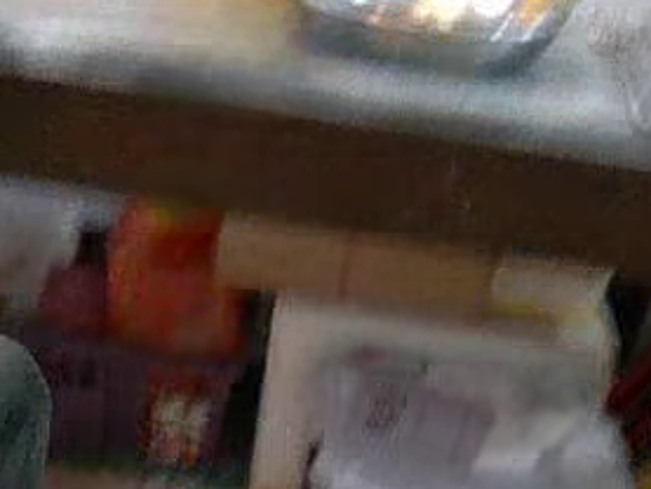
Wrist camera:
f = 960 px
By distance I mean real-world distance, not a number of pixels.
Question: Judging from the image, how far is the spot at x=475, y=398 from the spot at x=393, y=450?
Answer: About 13.0 centimetres apart.

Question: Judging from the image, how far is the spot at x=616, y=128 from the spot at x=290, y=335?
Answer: About 63.4 centimetres apart.

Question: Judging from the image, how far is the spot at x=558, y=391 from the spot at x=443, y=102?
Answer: About 64.9 centimetres apart.

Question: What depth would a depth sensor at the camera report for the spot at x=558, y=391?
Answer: It's about 103.1 centimetres away.

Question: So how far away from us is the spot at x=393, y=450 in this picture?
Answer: Approximately 92.7 centimetres.

